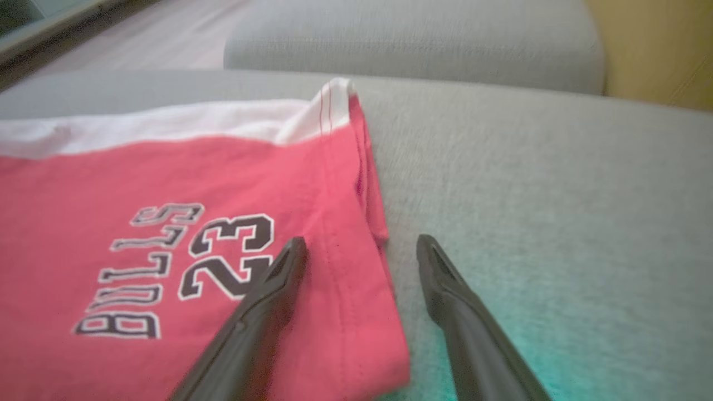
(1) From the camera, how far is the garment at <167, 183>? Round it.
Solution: 5 in
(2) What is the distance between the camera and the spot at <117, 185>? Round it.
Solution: 5 in
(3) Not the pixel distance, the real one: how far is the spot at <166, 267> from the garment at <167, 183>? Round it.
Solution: 2 in
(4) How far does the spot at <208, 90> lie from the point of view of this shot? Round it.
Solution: 8 in
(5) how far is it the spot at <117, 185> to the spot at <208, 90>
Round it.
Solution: 5 in
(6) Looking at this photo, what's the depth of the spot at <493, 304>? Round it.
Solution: 3 in
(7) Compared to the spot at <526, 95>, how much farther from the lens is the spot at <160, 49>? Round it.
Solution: 44 in
